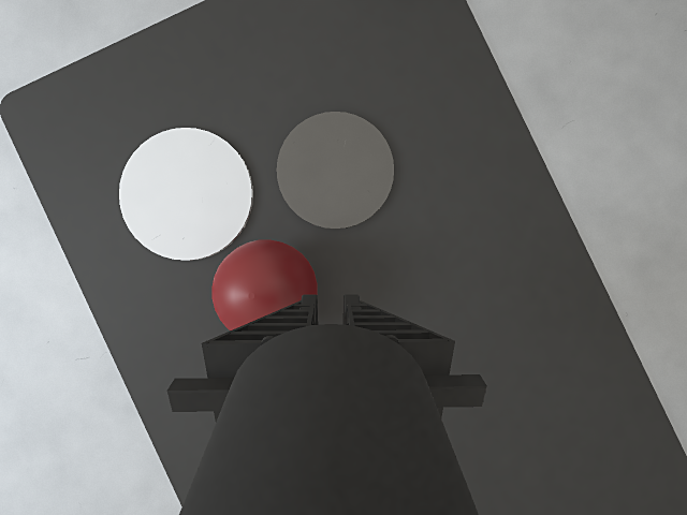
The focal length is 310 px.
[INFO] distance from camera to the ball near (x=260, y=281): 17.3 centimetres
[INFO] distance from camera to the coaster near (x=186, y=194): 23.5 centimetres
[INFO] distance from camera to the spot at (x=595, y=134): 24.0 centimetres
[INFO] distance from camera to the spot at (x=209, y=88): 24.0 centimetres
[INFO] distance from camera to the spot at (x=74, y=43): 24.2 centimetres
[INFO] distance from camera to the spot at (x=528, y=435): 23.6 centimetres
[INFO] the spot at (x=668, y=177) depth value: 24.0 centimetres
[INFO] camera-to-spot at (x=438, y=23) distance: 24.0 centimetres
